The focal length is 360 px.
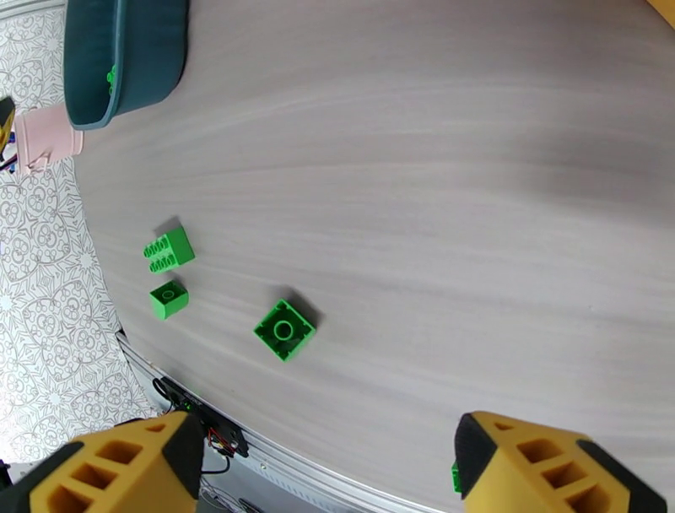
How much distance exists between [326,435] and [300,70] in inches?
11.57

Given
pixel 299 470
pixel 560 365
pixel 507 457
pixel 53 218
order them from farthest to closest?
pixel 53 218
pixel 299 470
pixel 560 365
pixel 507 457

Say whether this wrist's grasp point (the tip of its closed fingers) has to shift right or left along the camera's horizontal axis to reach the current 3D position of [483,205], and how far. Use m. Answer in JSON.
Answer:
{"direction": "right", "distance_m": 0.064}

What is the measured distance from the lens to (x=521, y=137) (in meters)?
0.13

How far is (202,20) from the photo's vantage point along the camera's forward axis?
0.634 feet

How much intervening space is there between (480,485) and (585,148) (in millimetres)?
129

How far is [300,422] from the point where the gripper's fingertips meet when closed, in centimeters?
25.1

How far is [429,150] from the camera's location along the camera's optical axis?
15.4 cm

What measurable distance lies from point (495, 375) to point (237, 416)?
0.33m

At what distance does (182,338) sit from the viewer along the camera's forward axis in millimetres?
395

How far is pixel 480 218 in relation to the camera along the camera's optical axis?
153 millimetres

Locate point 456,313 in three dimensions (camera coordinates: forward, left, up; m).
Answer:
(0.179, -0.063, -0.028)

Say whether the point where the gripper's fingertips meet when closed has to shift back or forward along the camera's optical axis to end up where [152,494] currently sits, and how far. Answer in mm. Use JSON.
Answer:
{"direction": "back", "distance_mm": 33}

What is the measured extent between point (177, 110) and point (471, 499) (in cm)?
29.6

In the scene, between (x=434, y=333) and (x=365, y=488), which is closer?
(x=434, y=333)

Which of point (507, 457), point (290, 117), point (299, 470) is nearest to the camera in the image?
point (507, 457)

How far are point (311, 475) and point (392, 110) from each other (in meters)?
0.39

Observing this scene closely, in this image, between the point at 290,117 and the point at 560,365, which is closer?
the point at 560,365

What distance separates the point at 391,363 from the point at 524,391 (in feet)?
0.29

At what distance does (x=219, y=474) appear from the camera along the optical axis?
1.969ft

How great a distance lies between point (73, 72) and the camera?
0.23 meters

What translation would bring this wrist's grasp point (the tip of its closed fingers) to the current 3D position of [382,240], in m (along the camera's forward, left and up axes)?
(0.098, -0.022, 0.059)

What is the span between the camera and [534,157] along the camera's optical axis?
0.419 ft

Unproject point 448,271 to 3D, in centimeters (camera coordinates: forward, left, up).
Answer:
(17.3, -5.6, -0.6)

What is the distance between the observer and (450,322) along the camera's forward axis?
0.18 metres

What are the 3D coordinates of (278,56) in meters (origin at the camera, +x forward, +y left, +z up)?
(0.176, 0.033, 0.115)

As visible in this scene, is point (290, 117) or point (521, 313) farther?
point (290, 117)
